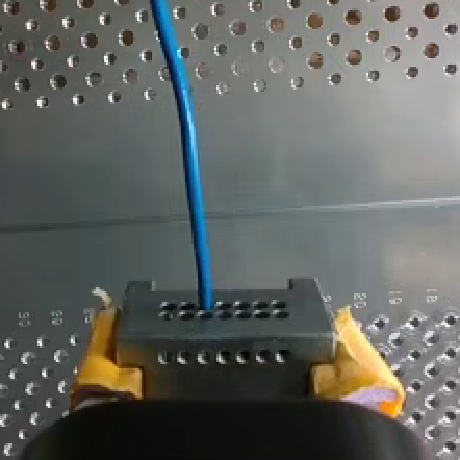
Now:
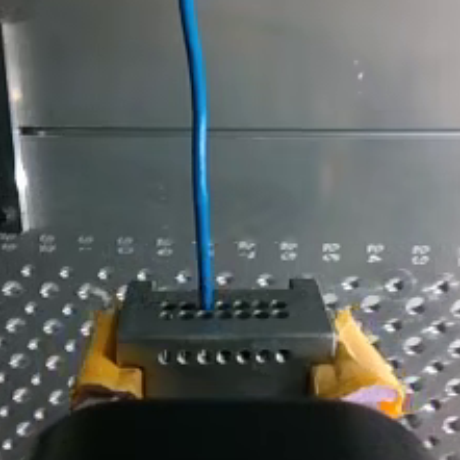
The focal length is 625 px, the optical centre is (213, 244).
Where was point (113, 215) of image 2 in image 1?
[13, 296]
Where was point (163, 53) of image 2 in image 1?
[41, 167]
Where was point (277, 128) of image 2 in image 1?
[137, 218]
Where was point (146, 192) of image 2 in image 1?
[38, 275]
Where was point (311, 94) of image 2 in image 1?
[159, 192]
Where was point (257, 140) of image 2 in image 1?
[121, 229]
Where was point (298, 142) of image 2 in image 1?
[154, 228]
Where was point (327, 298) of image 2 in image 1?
hidden
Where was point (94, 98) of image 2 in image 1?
out of view
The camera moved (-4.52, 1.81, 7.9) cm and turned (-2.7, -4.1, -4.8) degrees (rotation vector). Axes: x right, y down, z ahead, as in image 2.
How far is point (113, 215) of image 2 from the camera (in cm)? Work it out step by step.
Match in image 1: (13, 296)
Lens distortion: small
Corrected for the turn = (13, 296) rotated by (2.7, 4.1, 4.8) degrees = (59, 251)
Disparity in x = 59 - 113 = -54 px
Pixels from centre = 59 - 213 = -154 px
Depth = (focal length × move right - pixels from centre × move ahead) / disparity = (625 × (-4.52) - (-154) × 7.9) / (-54) = (-2825 - (-1216.6)) / (-54) = -1608.4 / (-54) = 29.8 cm
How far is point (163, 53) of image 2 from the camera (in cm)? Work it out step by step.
Match in image 1: (41, 167)
Lens distortion: small
Corrected for the turn = (41, 167) rotated by (2.7, 4.1, 4.8) degrees = (95, 126)
Disparity in y = 126 - 53 = 73 px
Pixels from centre = 126 - 244 = -118 px
Depth = (focal length × move down - pixels from centre × move ahead) / disparity = (625 × 1.81 - (-118) × 7.9) / 73 = (1131.25 - (-932.2)) / 73 = 2063.45 / 73 = 28.3 cm
